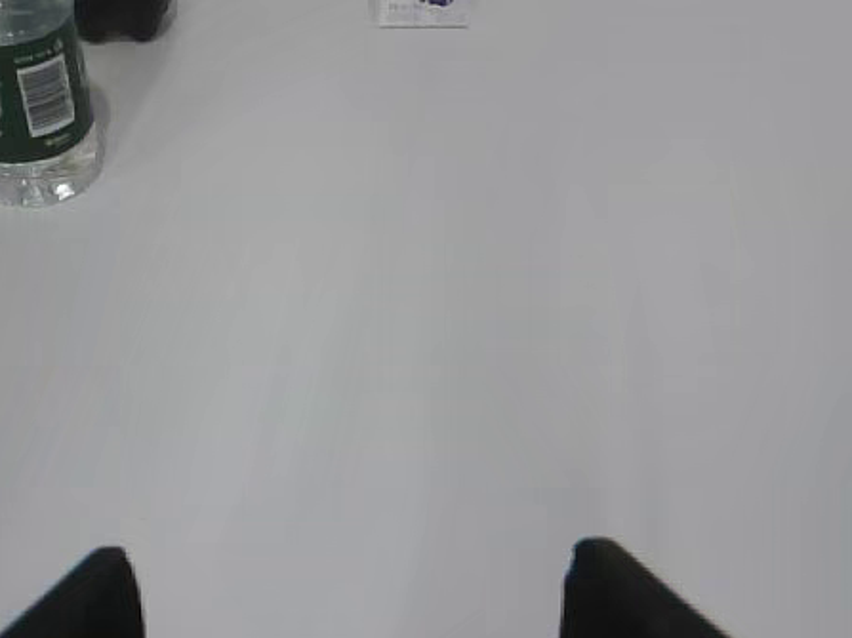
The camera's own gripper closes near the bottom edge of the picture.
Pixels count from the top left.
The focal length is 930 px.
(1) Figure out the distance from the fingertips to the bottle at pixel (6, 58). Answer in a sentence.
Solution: Distance is 298 millimetres.
